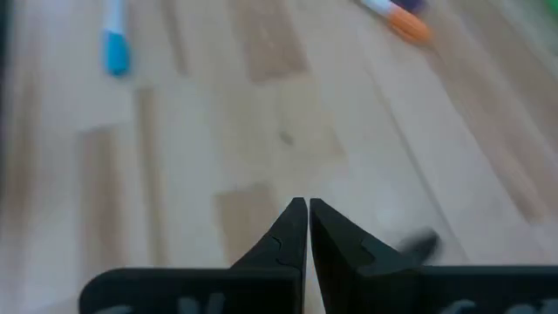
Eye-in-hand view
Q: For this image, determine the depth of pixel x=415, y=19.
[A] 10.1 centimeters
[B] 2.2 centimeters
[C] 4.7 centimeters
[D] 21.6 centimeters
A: D
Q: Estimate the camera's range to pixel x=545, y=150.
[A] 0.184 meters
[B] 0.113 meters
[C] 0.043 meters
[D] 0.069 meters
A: A
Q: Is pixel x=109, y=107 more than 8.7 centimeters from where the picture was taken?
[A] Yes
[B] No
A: A
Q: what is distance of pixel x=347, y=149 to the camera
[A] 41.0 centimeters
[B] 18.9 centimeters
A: B
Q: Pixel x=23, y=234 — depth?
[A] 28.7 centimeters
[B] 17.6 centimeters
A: B
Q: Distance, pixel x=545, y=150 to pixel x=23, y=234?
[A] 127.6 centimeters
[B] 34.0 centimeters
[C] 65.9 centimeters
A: B
